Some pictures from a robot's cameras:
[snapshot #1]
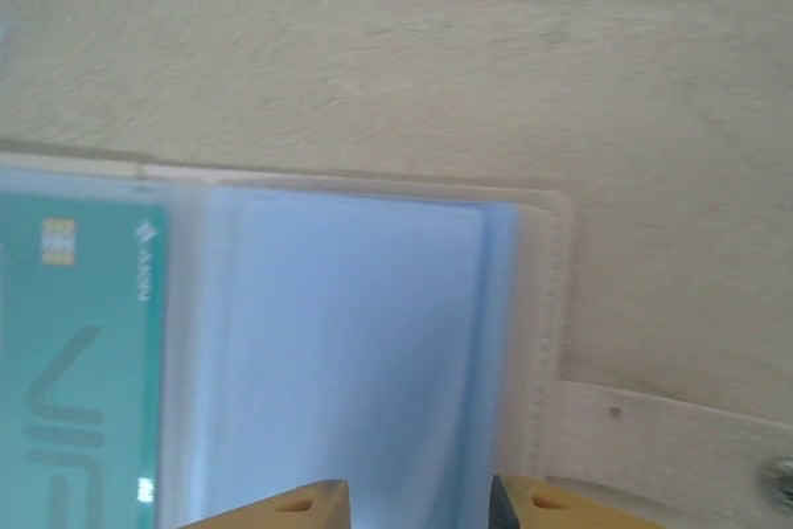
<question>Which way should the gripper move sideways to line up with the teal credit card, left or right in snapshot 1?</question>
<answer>left</answer>
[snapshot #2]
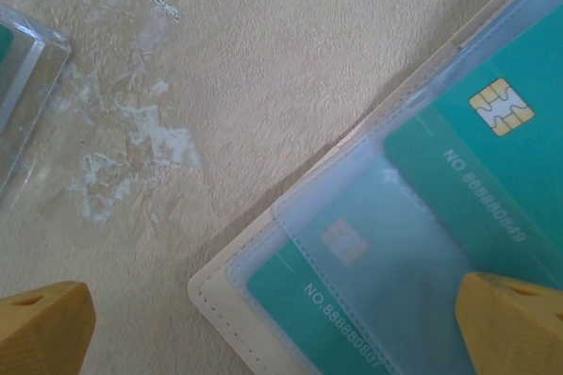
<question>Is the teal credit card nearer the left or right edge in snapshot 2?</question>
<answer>right</answer>
